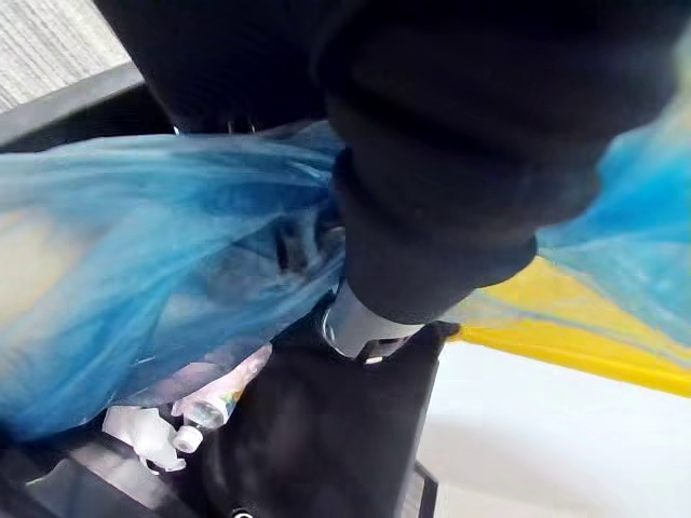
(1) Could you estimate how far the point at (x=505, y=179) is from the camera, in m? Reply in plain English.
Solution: The point at (x=505, y=179) appears at a camera distance of 0.060m.
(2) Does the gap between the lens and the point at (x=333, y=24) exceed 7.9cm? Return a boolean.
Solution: false
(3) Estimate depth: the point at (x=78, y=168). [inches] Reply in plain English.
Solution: In this image, the depth of the point at (x=78, y=168) is roughly 3.8in.
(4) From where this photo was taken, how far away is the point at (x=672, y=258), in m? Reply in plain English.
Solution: The distance from the camera to the point at (x=672, y=258) is 0.135m.
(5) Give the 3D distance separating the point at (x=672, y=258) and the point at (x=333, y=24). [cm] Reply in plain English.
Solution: Straight-line distance, the point at (x=672, y=258) to the point at (x=333, y=24): 16.3cm.
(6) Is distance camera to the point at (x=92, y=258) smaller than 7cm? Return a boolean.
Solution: false
